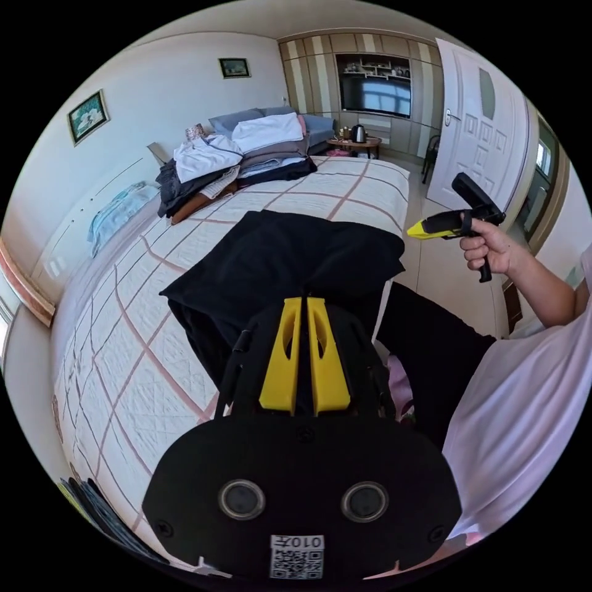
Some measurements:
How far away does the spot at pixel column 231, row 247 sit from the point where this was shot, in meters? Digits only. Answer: 0.346
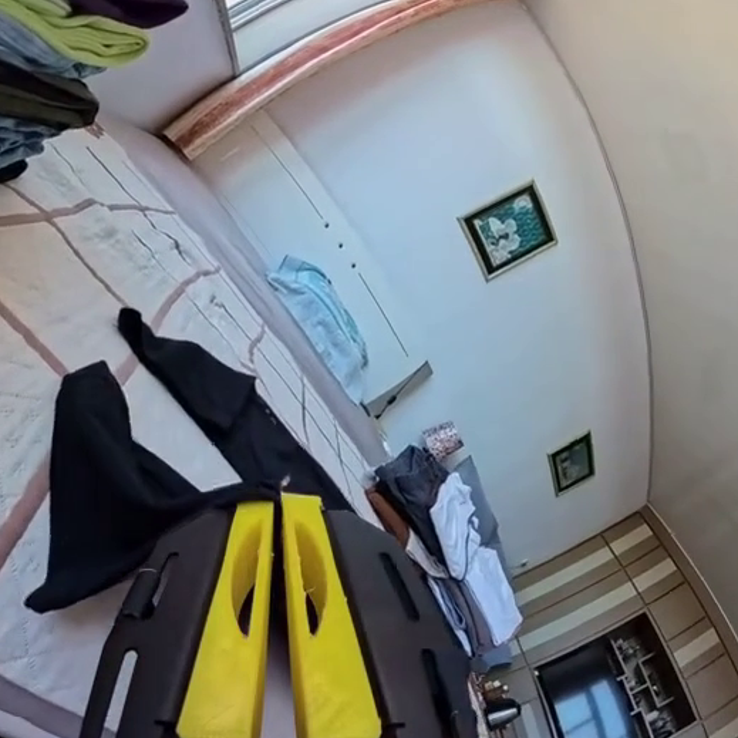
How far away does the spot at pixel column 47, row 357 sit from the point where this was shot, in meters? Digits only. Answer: 0.214
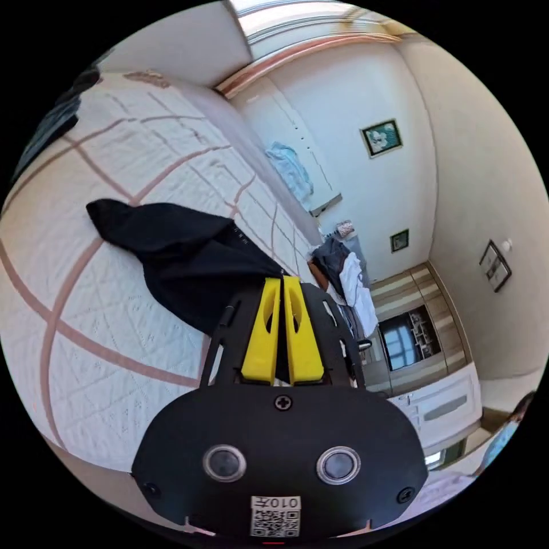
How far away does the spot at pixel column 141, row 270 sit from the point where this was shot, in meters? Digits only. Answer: 0.155
